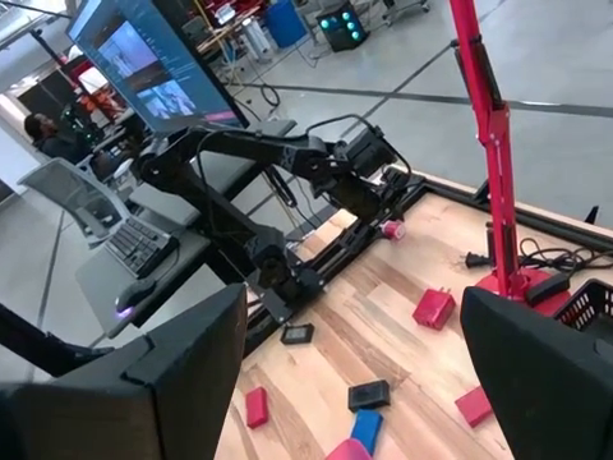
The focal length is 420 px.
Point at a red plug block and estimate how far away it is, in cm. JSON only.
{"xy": [437, 304], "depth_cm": 65.5}
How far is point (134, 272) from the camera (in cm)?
115.9
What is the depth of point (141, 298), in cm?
107.4
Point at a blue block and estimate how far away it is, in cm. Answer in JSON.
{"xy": [369, 419], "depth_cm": 58.6}
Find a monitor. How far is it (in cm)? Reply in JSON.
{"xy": [128, 33], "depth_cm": 101.6}
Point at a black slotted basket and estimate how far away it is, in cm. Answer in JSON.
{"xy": [604, 312], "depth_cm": 53.2}
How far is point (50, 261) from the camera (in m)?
4.764
